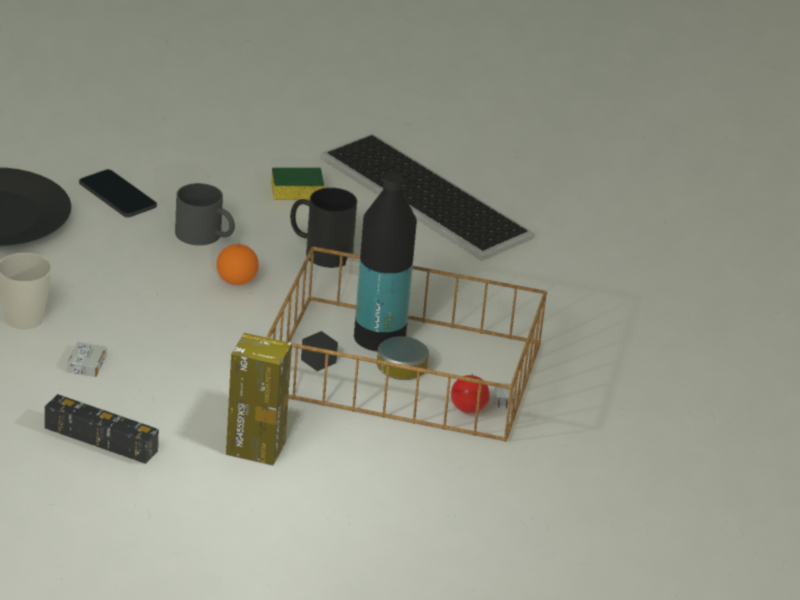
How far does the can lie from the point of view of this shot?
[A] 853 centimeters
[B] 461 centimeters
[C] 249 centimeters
B
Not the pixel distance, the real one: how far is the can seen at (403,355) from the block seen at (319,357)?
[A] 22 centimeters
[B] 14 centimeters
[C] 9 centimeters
B
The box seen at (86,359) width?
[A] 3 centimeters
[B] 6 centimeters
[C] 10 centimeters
B
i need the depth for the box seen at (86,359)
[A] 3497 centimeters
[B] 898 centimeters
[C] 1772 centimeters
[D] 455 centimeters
D
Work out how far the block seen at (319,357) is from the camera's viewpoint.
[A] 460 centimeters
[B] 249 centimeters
A
